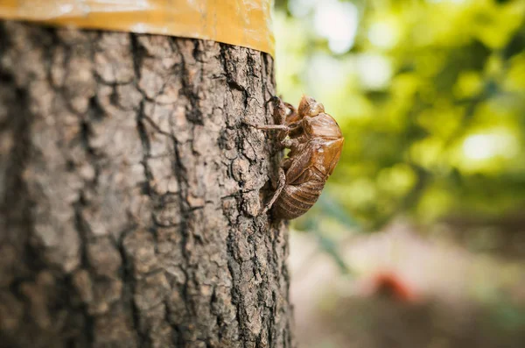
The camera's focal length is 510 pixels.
- How far is the brown cicada shell from where the picture was taken, in inches?
- 5.0 in.
